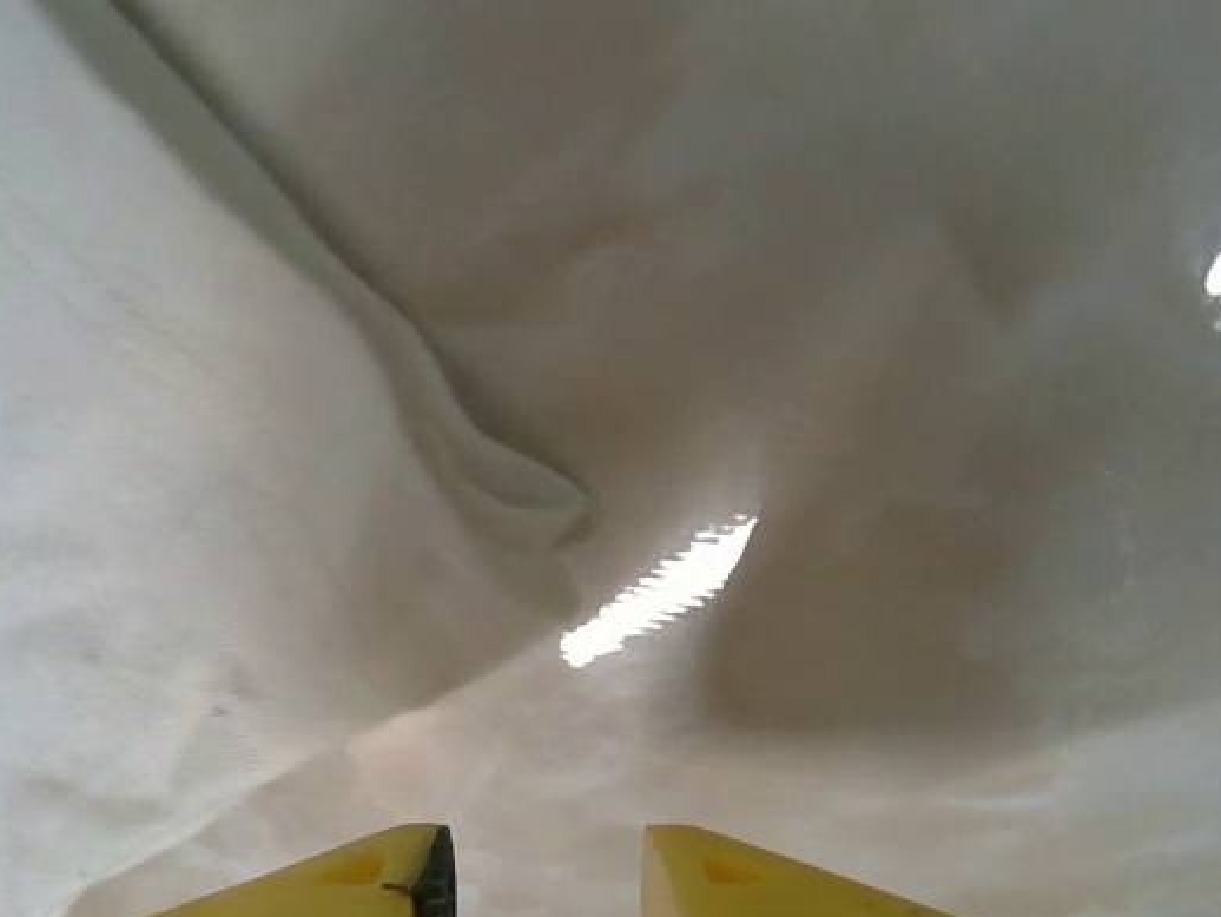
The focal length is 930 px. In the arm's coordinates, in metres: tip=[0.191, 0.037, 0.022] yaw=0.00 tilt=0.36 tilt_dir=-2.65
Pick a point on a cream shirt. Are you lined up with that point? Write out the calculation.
Cream shirt: at (142, 416)
Where the gripper would land: (591, 746)
Error right in the image ≈ -0.050 m
Error up in the image ≈ 0.035 m
Image right, in the arm's axes = (cos(yaw), sin(yaw)) = (cos(0.00), sin(0.00)) = (1.000, 0.000)
Image up, in the arm's axes = (-sin(yaw), cos(yaw)) = (0.000, 1.000)
Move = error right × image right + error up × image up = -0.050 × (1.000, 0.000) + 0.035 × (0.000, 1.000) = (-0.050, 0.035) m
New position = tip + move = (0.191, 0.037) + (-0.050, 0.035) = (0.141, 0.072) m
Length of the move = √((-0.050)² + 0.035²) = 0.061 m
Lined up (within 0.02 m)? 0.061 ≥ 0.02, so no
